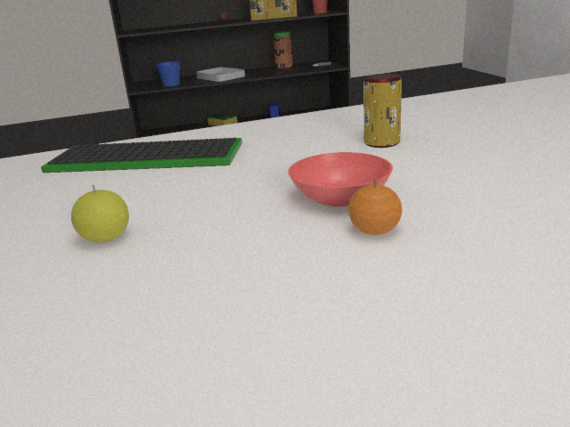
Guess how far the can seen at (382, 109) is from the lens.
35.6 inches
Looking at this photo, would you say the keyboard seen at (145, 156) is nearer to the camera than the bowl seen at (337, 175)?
no
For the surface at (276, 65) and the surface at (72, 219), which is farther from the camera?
the surface at (276, 65)
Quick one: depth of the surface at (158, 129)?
86.7 inches
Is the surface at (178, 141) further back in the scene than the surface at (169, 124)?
no
